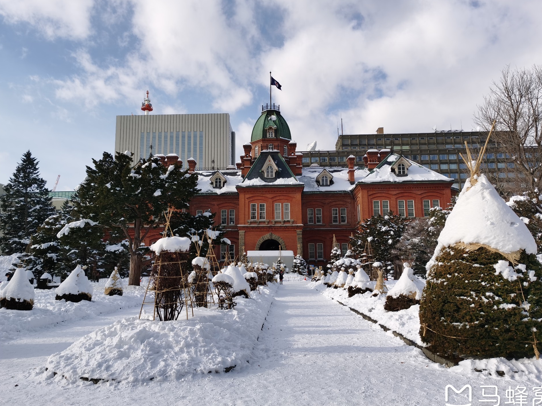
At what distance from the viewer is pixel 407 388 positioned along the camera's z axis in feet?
17.4

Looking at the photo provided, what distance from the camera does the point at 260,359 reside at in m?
6.91

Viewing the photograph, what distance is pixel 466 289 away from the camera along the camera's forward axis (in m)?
6.13

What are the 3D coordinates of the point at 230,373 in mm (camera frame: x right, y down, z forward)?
(-649, 2703, 6004)

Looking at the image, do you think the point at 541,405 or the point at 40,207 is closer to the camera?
the point at 541,405

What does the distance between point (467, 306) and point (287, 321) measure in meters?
6.38

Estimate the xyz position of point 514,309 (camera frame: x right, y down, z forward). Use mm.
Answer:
(3685, 1618, 5819)

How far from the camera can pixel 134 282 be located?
23.5 metres

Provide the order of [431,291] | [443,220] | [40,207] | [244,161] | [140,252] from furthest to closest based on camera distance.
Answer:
1. [244,161]
2. [40,207]
3. [140,252]
4. [443,220]
5. [431,291]

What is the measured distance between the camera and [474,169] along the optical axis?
7.38m

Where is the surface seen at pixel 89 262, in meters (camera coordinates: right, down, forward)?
(-15.31, 4.97, 31.39)

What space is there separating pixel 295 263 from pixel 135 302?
24051mm

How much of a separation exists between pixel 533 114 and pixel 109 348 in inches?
833

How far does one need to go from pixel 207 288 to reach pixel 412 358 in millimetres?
7252

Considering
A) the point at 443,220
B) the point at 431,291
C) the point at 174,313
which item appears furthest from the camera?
the point at 443,220

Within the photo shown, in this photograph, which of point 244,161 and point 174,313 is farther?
point 244,161

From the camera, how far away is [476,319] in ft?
19.4

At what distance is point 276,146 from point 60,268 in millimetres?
29166

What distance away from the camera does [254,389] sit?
526 cm

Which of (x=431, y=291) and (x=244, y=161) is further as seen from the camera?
(x=244, y=161)

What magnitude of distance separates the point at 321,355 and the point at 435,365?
6.46ft

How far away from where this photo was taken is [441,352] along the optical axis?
6.34 metres

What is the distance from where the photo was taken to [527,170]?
18.5m
